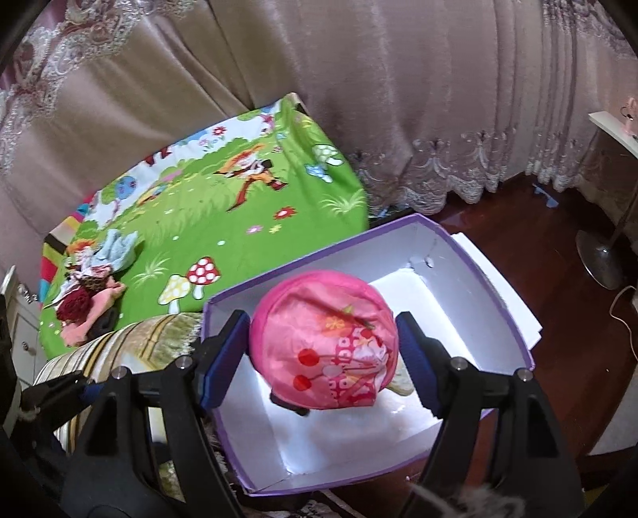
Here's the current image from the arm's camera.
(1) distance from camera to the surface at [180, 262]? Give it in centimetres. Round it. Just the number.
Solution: 35
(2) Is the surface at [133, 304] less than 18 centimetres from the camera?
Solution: no
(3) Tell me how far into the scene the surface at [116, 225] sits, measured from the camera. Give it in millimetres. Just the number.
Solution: 520
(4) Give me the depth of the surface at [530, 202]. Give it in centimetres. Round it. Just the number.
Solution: 104
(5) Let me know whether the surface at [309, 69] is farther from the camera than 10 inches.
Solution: yes
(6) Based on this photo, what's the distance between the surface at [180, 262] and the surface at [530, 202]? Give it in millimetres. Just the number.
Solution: 1628
